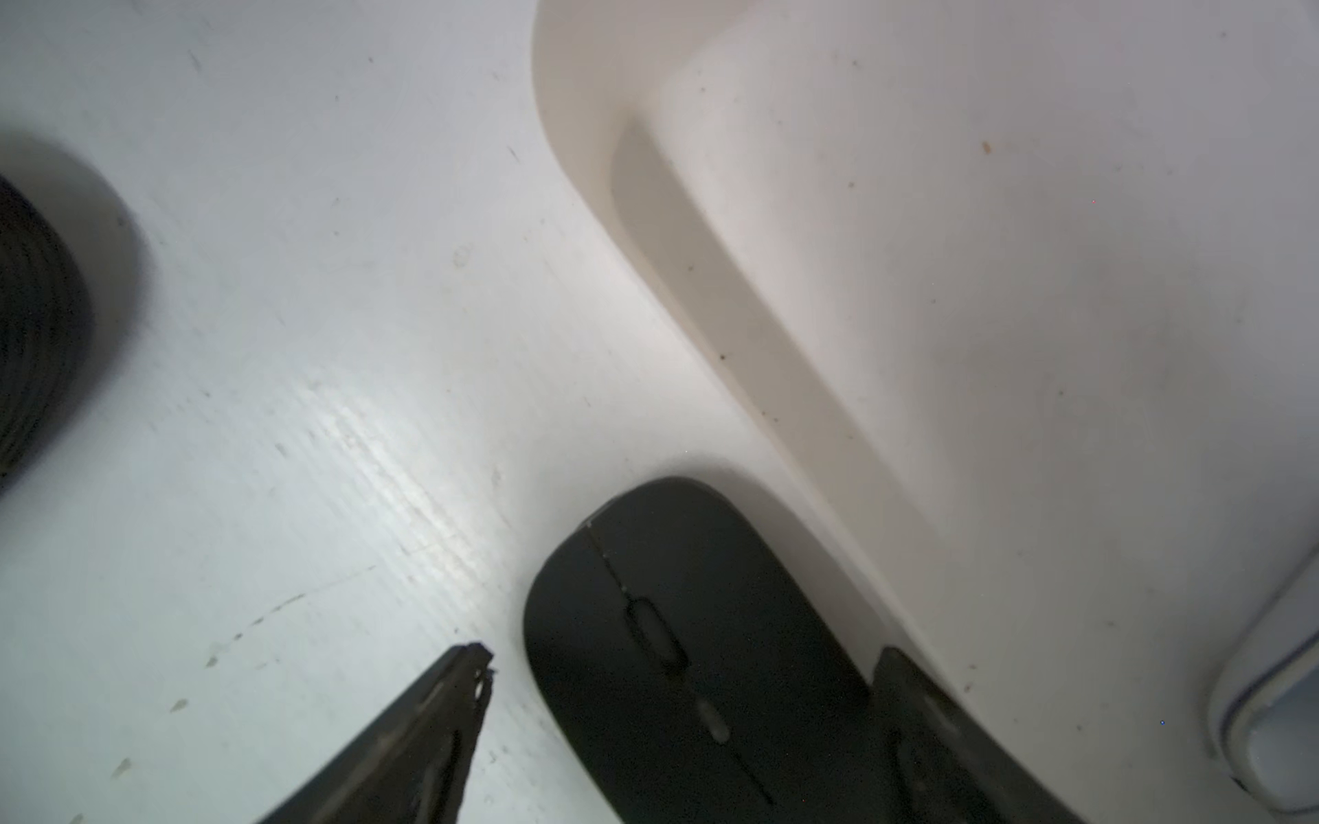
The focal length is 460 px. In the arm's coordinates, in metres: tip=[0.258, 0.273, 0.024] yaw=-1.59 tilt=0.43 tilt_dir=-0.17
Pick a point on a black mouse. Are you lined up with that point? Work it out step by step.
Black mouse: at (703, 688)
Spot straight below the gripper: (666, 669)
Offset right in the image ≈ 0.007 m
Offset up in the image ≈ -0.004 m
Image right, in the arm's axes = (cos(yaw), sin(yaw)) = (cos(-1.59), sin(-1.59)) = (-0.019, -1.000)
Image up, in the arm's axes = (-sin(yaw), cos(yaw)) = (1.000, -0.019)
Move = offset right × image right + offset up × image up = 0.007 × (-0.019, -1.000) + (-0.004) × (1.000, -0.019) = (-0.004, -0.007) m
Goal = tip + move = (0.258, 0.273) + (-0.004, -0.007) = (0.254, 0.266) m
Distance to move = √((-0.004)² + (-0.007)²) = 0.008 m
Lined up (within 0.02 m)? 0.008 < 0.02, so yes
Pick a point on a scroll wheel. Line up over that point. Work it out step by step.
Scroll wheel: at (648, 625)
Spot straight below the gripper: (666, 669)
Offset right in the image ≈ -0.004 m
Offset up in the image ≈ 0.009 m
Image right, in the arm's axes = (cos(yaw), sin(yaw)) = (cos(-1.59), sin(-1.59)) = (-0.019, -1.000)
Image up, in the arm's axes = (-sin(yaw), cos(yaw)) = (1.000, -0.019)
Move = offset right × image right + offset up × image up = -0.004 × (-0.019, -1.000) + 0.009 × (1.000, -0.019) = (0.009, 0.004) m
Goal = tip + move = (0.258, 0.273) + (0.009, 0.004) = (0.267, 0.277) m
Distance to move = √(0.009² + 0.004²) = 0.010 m
Lined up already (within 0.02 m)? 0.010 < 0.02, so yes
